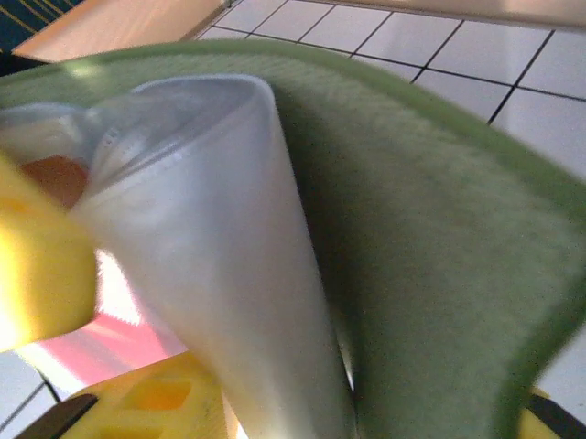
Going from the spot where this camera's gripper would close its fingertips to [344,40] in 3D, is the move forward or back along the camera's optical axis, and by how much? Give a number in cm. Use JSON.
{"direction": "forward", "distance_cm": 40.1}

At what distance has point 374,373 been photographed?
2.97 inches

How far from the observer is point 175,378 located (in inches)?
2.78

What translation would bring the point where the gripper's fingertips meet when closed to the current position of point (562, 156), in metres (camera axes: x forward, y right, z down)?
(0.217, 0.232, -0.092)

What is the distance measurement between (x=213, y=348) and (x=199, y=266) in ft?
0.06

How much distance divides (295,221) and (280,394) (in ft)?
0.11

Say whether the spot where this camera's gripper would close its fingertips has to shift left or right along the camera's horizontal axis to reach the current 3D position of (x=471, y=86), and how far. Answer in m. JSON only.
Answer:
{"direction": "right", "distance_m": 0.189}

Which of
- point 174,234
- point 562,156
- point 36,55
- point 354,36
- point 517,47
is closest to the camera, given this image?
point 174,234

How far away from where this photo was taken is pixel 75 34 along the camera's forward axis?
56.6 cm

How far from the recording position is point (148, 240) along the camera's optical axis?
6.2cm

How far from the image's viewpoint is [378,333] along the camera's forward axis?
7.6 centimetres

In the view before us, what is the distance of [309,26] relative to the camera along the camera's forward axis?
54.0 centimetres

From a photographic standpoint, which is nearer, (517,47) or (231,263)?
(231,263)

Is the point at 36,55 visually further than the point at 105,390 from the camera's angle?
Yes

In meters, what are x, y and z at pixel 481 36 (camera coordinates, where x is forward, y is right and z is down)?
(0.423, 0.223, -0.221)

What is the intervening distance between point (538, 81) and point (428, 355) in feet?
1.34

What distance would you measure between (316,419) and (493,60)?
1.465ft

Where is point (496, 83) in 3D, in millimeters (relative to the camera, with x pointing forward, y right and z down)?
(377, 215, -147)

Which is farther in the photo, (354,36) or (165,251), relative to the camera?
(354,36)

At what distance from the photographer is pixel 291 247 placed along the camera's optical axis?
0.226 ft

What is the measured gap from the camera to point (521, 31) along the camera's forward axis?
408mm

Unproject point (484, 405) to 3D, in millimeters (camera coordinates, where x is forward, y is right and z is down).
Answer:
(57, 31, 29)

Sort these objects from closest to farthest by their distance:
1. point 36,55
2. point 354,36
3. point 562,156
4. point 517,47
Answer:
point 562,156
point 517,47
point 354,36
point 36,55

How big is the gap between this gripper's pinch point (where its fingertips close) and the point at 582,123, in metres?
0.37

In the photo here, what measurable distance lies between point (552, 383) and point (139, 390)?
0.856 ft

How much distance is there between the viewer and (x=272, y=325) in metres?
0.07

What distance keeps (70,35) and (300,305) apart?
0.68 meters
